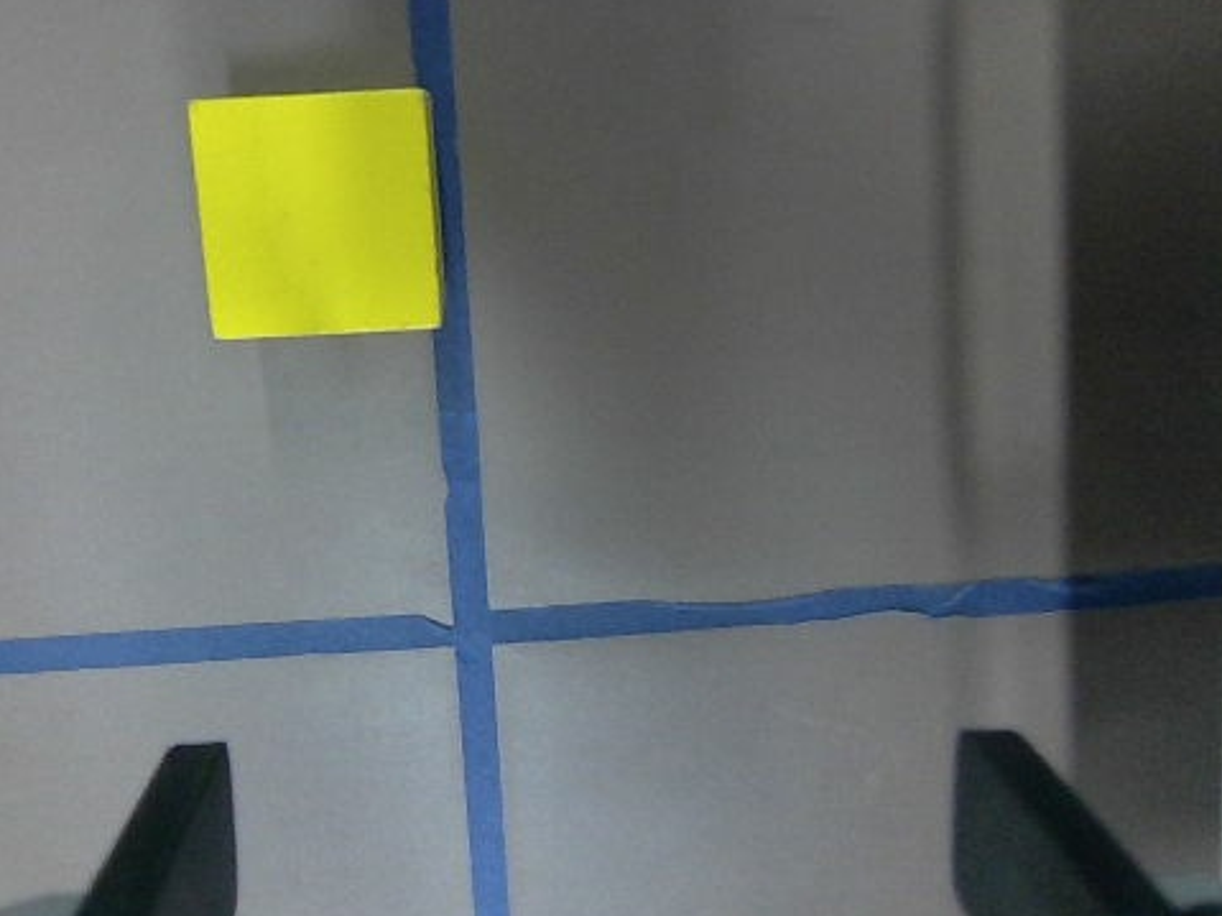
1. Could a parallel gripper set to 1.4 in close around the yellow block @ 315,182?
No
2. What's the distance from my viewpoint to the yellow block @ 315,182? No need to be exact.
0.25 m
